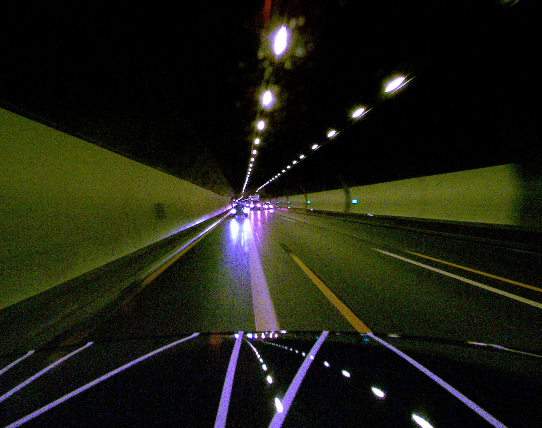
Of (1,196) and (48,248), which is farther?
(48,248)

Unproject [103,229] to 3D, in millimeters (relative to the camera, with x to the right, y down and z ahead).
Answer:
(-4514, 414, 6210)

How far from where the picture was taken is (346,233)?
33.2 feet

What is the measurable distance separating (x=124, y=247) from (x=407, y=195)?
21.0 metres

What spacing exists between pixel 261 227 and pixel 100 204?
29.9 ft

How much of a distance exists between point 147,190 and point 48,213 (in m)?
5.01

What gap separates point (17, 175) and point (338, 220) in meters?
13.9

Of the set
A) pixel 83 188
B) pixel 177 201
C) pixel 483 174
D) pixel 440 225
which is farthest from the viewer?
pixel 483 174

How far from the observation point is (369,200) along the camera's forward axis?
90.2ft

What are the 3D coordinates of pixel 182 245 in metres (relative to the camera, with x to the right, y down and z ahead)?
(-3.58, 1.24, 9.59)

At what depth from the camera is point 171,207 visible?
12.5 metres

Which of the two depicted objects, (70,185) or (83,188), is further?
(83,188)

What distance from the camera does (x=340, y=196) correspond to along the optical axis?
35173 mm

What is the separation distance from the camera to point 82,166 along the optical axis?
5.32 metres

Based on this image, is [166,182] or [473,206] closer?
[166,182]

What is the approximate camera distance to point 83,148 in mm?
5216

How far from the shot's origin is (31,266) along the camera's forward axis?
387 cm

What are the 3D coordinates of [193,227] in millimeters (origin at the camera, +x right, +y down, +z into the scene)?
(-5336, 913, 16256)

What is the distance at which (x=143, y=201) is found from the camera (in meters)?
9.02

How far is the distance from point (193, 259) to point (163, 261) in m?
0.92

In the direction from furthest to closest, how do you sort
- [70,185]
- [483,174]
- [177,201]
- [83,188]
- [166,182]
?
[483,174] > [177,201] > [166,182] > [83,188] > [70,185]

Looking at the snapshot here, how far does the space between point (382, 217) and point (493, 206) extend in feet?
17.6

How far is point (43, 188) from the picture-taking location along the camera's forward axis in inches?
168
